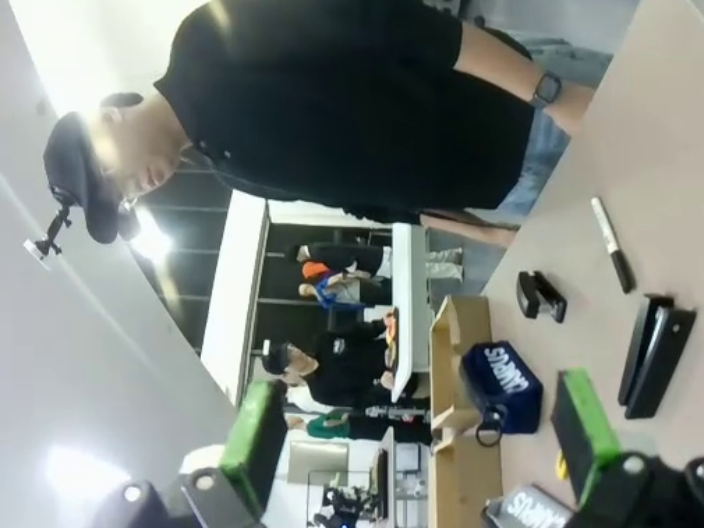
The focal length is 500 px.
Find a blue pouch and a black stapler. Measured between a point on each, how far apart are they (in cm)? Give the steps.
Blue pouch: at (503, 387), depth ≈ 74.9 cm
Black stapler: at (661, 332), depth ≈ 39.4 cm
Difference in the image plane ≈ 15.2 cm
Depth difference = 74.9 - 39.4 = 35.5 cm
Distance = √(difference in the image plane² + depth difference²) = √(15.2² + 35.5²) = 38.6 cm
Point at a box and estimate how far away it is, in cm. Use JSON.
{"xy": [460, 328], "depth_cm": 95.9}
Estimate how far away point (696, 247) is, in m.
0.383
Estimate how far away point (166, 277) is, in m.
5.336
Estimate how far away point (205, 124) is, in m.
0.769
